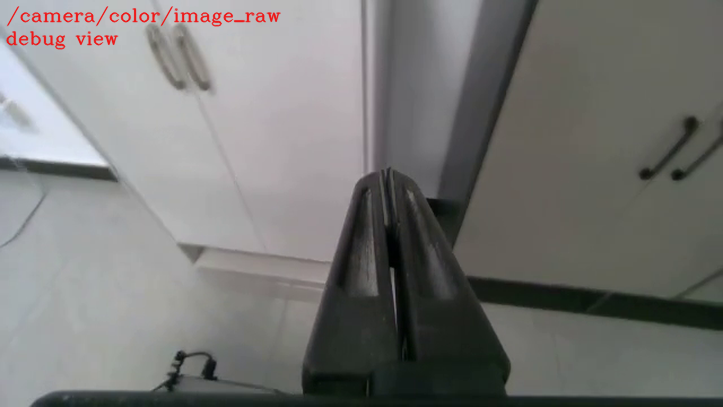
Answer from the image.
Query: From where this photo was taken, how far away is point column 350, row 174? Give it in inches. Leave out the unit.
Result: 30
